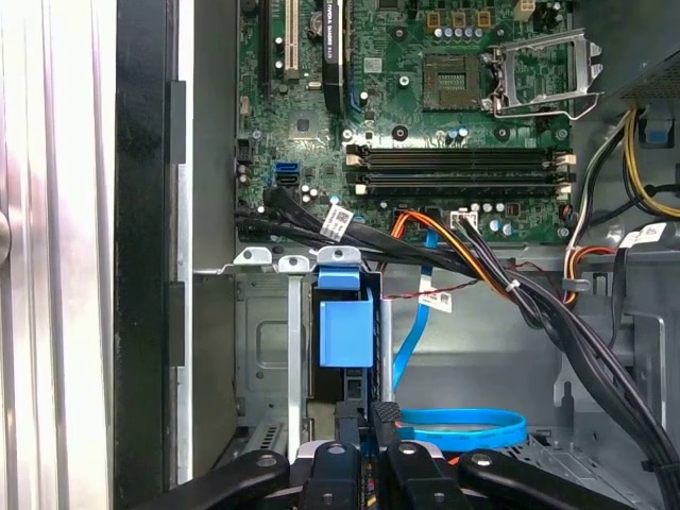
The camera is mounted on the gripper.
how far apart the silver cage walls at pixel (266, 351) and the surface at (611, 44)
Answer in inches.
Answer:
12.5 inches
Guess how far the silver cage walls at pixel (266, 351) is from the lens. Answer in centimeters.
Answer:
32.2 centimeters
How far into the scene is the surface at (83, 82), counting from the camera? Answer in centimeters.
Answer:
33.2 centimeters
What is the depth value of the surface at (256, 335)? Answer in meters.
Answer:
0.322 meters
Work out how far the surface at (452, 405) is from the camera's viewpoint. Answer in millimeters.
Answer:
322 millimeters
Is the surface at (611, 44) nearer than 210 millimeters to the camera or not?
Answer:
no
